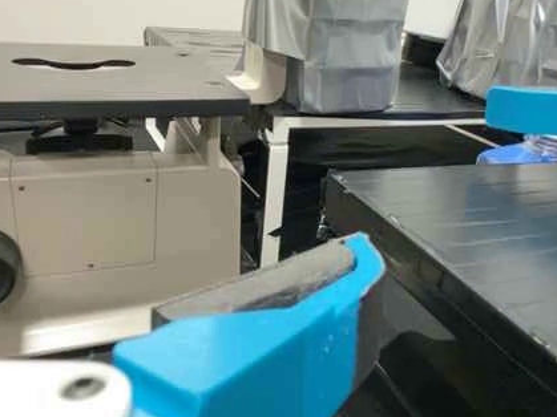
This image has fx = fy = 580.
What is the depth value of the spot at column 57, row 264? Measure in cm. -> 39.8
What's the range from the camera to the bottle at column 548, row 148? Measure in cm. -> 42.2
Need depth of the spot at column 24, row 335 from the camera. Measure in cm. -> 40.1
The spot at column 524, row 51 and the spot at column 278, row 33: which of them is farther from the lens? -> spot at column 524, row 51
